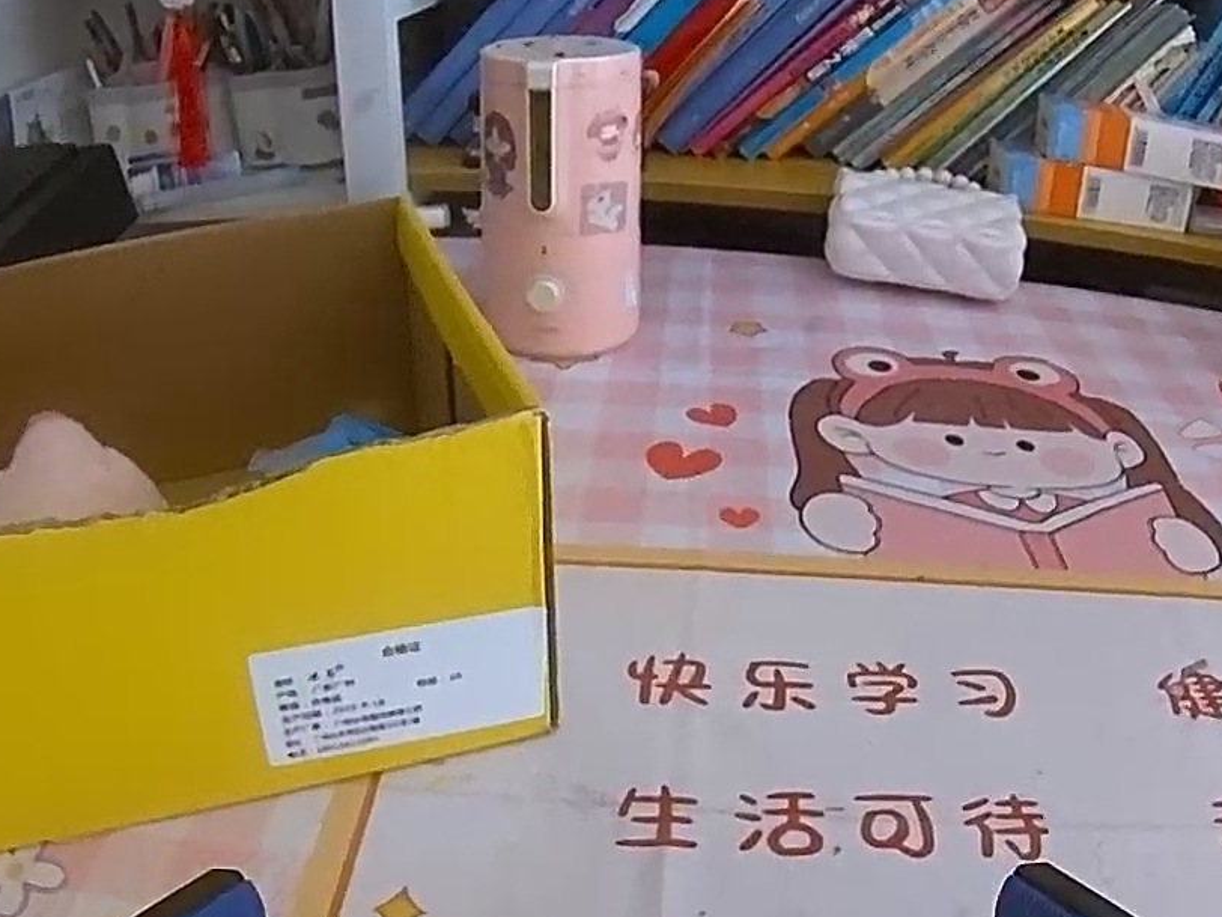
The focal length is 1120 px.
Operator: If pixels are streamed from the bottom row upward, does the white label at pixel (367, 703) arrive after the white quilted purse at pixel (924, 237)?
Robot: no
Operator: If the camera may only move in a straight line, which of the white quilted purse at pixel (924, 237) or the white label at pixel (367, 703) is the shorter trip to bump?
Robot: the white label
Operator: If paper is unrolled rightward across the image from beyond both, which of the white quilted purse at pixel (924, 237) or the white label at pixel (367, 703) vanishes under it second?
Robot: the white quilted purse
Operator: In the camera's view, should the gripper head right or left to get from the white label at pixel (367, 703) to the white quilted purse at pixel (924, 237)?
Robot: right
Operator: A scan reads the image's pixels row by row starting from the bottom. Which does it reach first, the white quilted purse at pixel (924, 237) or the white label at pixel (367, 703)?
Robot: the white label
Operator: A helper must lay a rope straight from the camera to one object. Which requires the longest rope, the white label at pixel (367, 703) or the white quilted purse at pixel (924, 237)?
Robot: the white quilted purse
